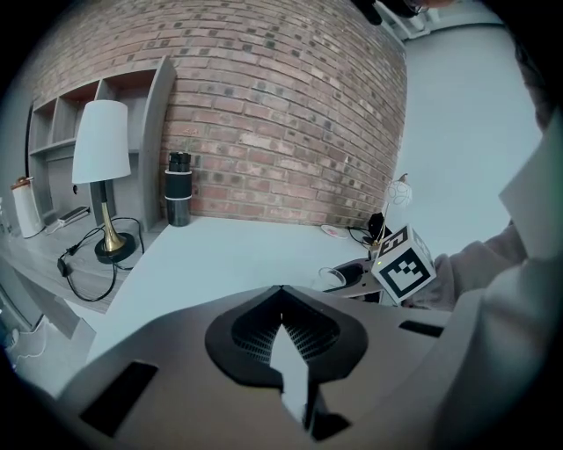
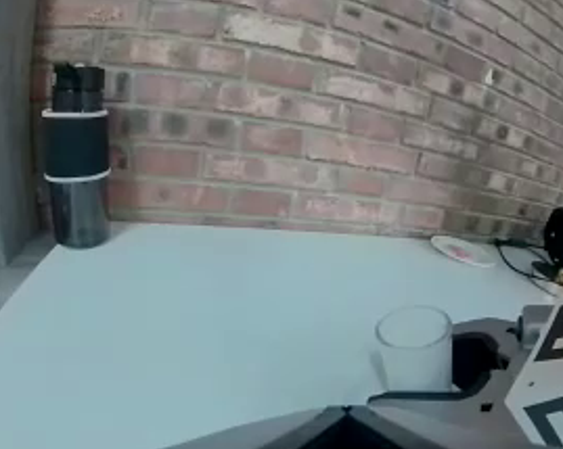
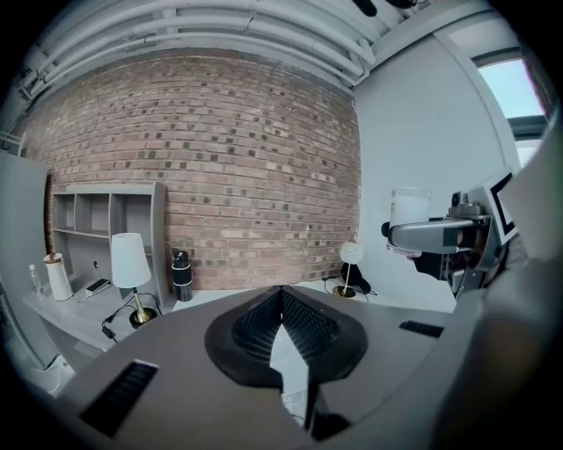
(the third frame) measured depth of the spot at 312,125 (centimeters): 83.7
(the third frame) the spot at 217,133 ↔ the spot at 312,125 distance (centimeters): 65.9
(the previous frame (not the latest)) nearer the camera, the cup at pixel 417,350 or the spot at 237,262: cup at pixel 417,350
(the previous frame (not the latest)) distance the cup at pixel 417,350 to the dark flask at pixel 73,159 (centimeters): 45.2
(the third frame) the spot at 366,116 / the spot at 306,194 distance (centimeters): 105.8
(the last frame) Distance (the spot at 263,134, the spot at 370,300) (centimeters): 121.2
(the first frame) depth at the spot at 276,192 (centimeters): 59.2
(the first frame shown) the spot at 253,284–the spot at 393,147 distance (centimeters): 118.3
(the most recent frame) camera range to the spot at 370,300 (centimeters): 67.2
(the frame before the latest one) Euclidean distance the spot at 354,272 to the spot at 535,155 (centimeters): 62.9
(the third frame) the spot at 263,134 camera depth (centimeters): 71.7
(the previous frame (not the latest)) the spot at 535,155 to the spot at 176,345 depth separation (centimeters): 36.8
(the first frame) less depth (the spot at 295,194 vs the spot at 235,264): spot at 235,264
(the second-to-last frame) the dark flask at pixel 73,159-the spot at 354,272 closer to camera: dark flask at pixel 73,159
